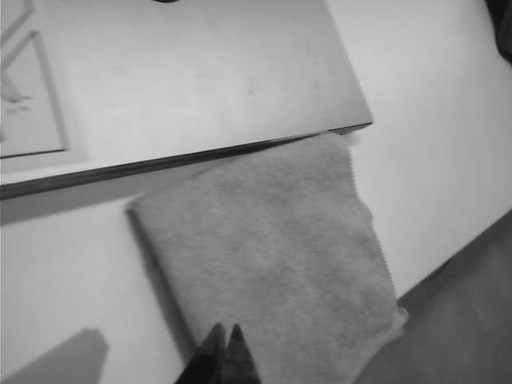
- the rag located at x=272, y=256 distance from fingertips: 12 cm.
